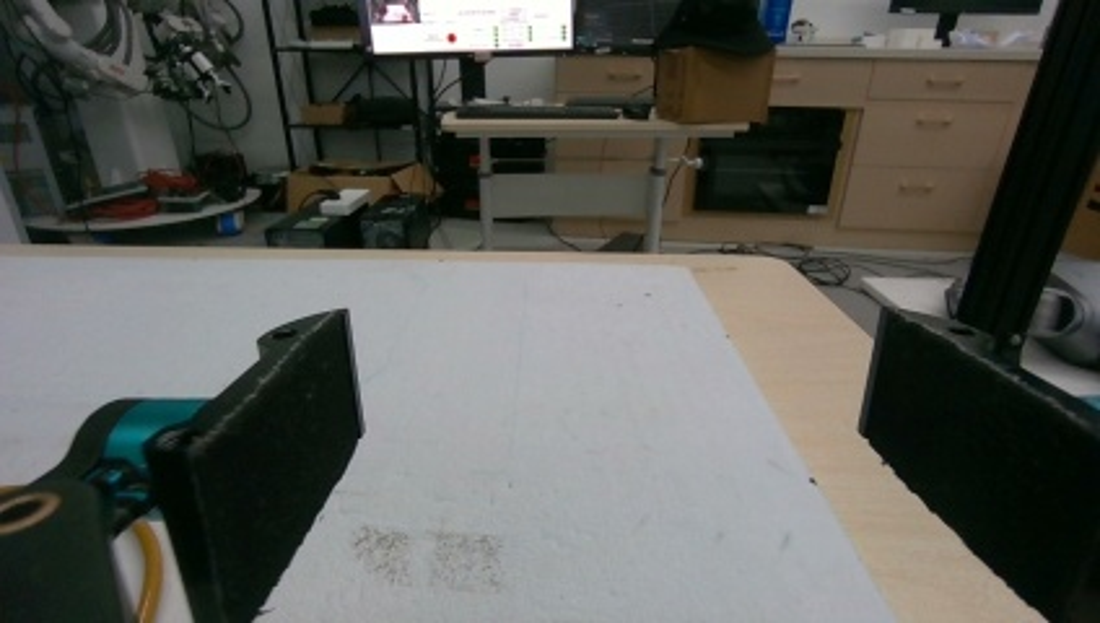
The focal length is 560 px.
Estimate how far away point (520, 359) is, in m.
0.319
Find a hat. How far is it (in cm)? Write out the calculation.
Location: (717, 24)
Endpoints: (665, 28), (761, 28)
Apparent size = 761 - 665 = 96 px
Real size ≈ 24.3 cm
Depth = focal length * real size / apparent size = 560 * 24.3 / 96 = 141.8 cm
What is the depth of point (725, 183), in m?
2.639
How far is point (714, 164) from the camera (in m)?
2.610
